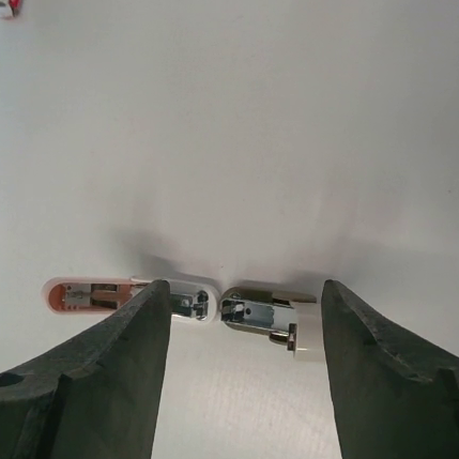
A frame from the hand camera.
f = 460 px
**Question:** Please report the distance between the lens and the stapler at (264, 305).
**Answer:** Roughly 10.6 inches.

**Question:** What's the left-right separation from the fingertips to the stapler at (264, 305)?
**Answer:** Just about 0.4 inches to the right.

